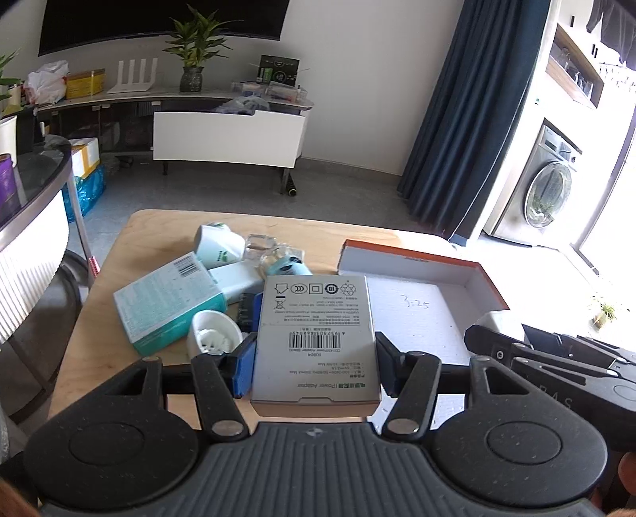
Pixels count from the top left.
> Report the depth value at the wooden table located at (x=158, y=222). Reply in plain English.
It's roughly 397 millimetres from the lens.
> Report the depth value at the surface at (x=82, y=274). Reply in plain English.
It's roughly 701 millimetres from the lens.
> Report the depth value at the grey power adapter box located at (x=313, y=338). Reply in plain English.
It's roughly 126 millimetres from the lens.
